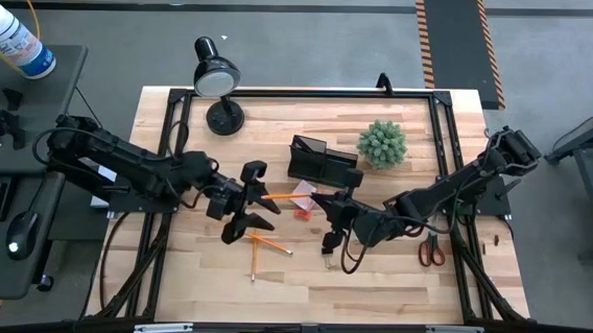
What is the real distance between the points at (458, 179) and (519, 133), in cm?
16.2
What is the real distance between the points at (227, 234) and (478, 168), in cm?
52.4
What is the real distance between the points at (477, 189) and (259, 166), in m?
0.582
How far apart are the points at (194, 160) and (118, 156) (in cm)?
17.1
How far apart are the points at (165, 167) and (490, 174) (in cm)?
66.5
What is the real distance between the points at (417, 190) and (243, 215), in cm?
36.8
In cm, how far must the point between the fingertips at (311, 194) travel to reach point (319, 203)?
3.4
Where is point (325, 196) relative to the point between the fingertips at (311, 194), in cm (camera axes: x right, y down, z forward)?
3.1, 0.1, -2.9
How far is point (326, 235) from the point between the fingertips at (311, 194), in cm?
10.6
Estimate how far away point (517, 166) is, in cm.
63.6
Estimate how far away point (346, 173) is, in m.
0.735
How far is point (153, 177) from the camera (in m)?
0.894
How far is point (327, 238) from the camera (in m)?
0.741
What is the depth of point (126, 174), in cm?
83.6
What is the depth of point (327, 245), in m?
0.740
